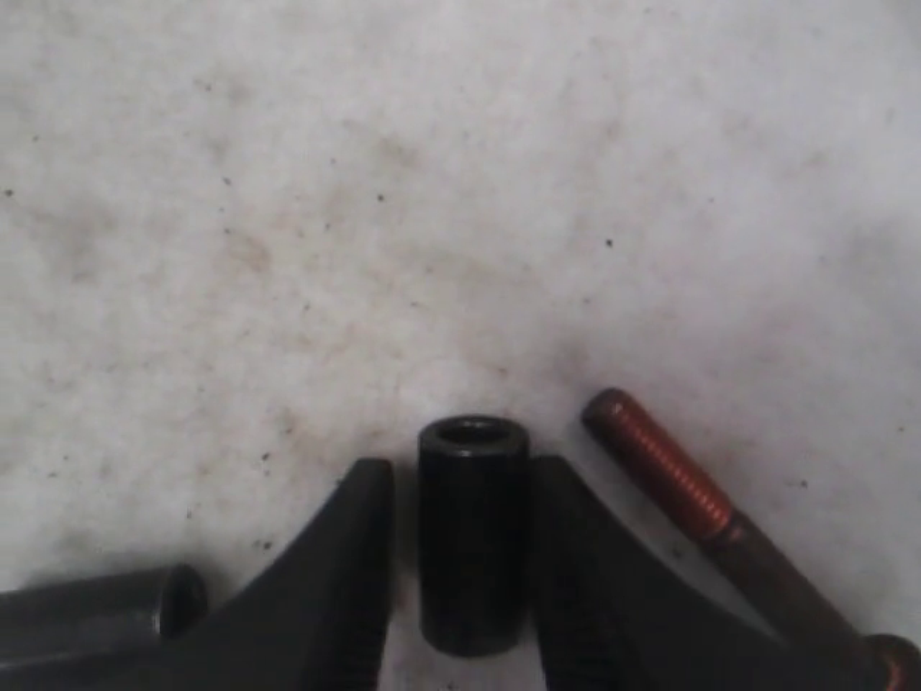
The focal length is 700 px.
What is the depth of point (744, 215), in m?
0.116
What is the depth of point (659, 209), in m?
0.115
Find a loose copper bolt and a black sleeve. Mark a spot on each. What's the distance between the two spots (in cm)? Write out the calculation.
Loose copper bolt: pixel (677, 482), depth: about 11.3 cm
Black sleeve: pixel (474, 534), depth: about 10.6 cm
Gap in the image plane: about 3.3 cm
Depth gap = 11.3 - 10.6 = 0.7 cm
Straight-line distance = sqrt(gap in the image plane^2 + depth gap^2) = sqrt(3.3^2 + 0.7^2) = 3.4 cm
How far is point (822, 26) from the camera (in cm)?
11.1
